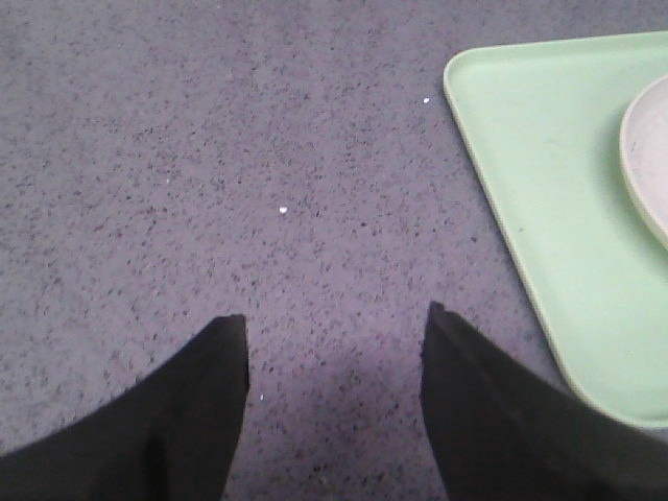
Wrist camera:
> How much distance lies between the spot at (240, 356) and the spot at (538, 19), point to point? [centimeters]
39.8 cm.
> Length of the straight line joining the spot at (487, 58) and the spot at (54, 367)? [centimeters]
33.0 cm.
> distance from camera to the spot at (240, 356)? [centimeters]
10.8 cm.
> what is distance of the spot at (487, 58) to the camera
[centimeters]
37.0 cm.
> Range to the spot at (538, 19)? [centimeters]
40.7 cm.
> which is deeper the spot at (245, 183) or the spot at (54, 367)
The spot at (245, 183).
